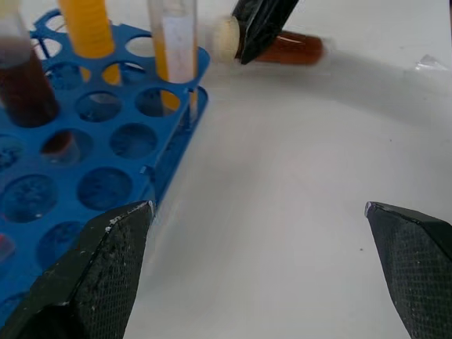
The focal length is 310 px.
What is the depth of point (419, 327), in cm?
7.4
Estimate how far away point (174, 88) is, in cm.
20.9
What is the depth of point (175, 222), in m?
0.206
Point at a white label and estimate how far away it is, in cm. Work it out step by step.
Location: (178, 27)
Edge pixels: (178, 17), (180, 82)
Span in pixels = √((180 - 178)² + (82 - 17)²) = 65 px
Real span ≈ 4.2 cm
Distance = focal length · real span / span in pixels = 310 · 4.2 / 65 = 20.0 cm
